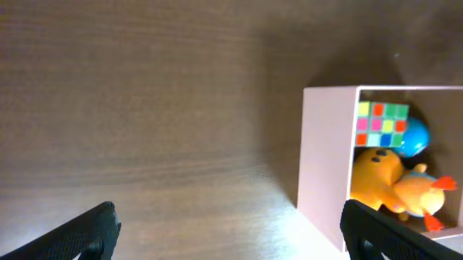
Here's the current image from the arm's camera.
1. How far forward is the yellow duck toy located at (x=389, y=185), measured from the fingertips along where the gripper points? Roughly is fine.
About 7 in
2. Which direction and how far sideways to align the fingertips with the multicoloured cube located at (x=381, y=116)? Roughly is fine.
Right 8 in
3. What distance is the eye located at (x=381, y=152) from the camera at? Roughly is fine.
About 13 in
4. Which way must you shift to be aligned with the small blue ball located at (x=417, y=136): left or right?
Right
5. Along the direction of approach, how far does the multicoloured cube located at (x=381, y=116) lie ahead of the tips? Roughly is fine.
About 8 in
6. With 4 in more along my pointing direction, would I still be short of the small blue ball located at (x=417, y=136)?
Yes
7. Find the left/right offset of the yellow duck toy located at (x=389, y=185) relative to the tips of the gripper. Roughly is fine.
Right 8 in
